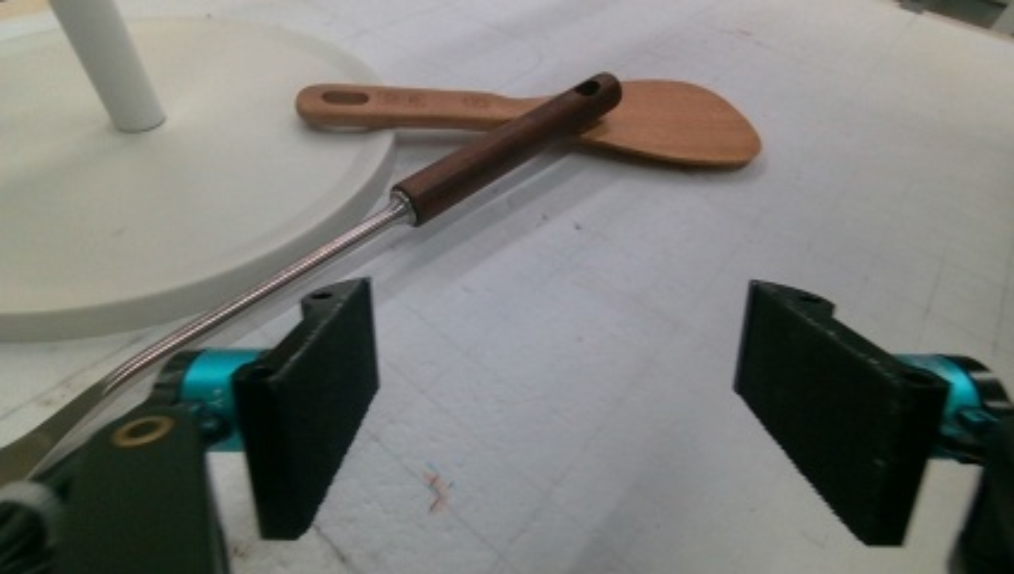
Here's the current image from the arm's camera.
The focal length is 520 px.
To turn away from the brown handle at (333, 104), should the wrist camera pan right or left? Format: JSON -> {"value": "right"}
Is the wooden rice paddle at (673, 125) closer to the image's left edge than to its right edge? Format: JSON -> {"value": "no"}
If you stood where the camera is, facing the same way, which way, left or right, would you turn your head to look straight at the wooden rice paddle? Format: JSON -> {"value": "right"}
